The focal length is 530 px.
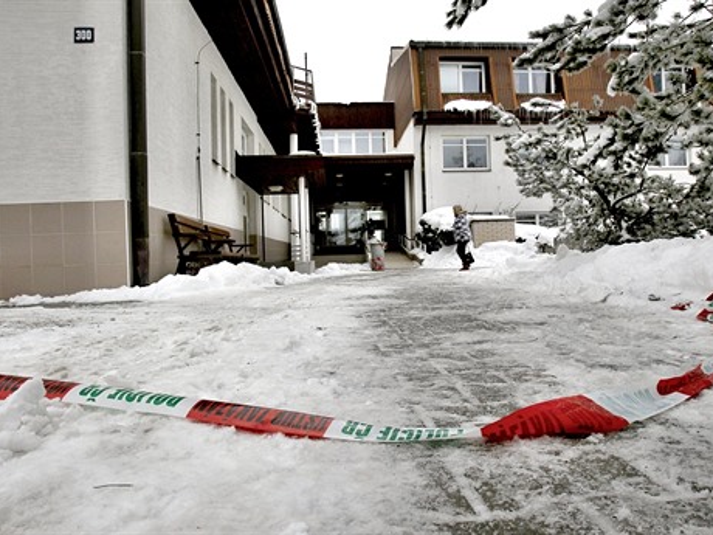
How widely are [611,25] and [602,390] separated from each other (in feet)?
13.1

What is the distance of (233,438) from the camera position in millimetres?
1741

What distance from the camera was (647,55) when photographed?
5153 mm

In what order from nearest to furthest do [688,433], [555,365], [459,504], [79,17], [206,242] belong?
[459,504]
[688,433]
[555,365]
[79,17]
[206,242]

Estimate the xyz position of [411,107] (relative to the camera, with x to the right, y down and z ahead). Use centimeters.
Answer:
(225, -648, 2145)

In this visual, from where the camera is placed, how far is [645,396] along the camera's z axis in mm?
1990

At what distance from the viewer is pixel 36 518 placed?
1267 millimetres

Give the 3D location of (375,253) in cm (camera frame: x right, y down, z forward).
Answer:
(58, -41, 1551)

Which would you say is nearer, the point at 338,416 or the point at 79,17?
the point at 338,416

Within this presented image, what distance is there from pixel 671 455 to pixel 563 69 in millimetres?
4687

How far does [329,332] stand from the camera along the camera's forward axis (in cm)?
384

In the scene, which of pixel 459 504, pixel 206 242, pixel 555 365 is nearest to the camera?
pixel 459 504

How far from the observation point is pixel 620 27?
4.81 m

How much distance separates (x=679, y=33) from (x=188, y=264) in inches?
323

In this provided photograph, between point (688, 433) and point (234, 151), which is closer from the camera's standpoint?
point (688, 433)

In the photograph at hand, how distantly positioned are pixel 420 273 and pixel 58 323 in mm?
8825

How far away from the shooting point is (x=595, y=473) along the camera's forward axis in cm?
141

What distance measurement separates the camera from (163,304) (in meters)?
6.05

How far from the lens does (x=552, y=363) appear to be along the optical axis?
2.68 metres

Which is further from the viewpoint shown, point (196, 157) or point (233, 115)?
point (233, 115)

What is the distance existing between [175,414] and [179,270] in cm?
767

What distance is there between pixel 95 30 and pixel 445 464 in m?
7.93

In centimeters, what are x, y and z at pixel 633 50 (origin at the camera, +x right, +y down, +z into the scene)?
(295, -231, 548)
